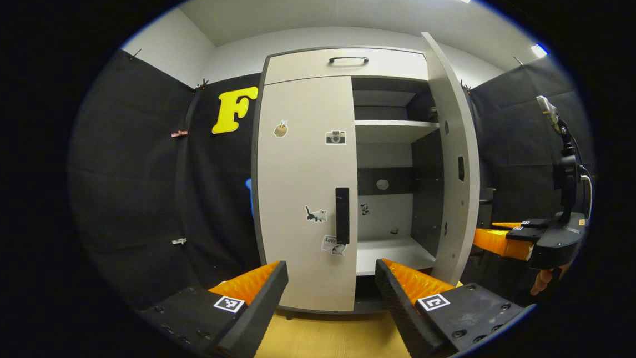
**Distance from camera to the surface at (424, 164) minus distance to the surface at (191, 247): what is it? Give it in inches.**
-11.9

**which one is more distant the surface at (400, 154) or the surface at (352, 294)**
surface at (400, 154)

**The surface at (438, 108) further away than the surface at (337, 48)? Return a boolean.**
false

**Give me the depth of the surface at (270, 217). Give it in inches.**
17.3

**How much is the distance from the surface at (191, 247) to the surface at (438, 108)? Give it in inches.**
55.1

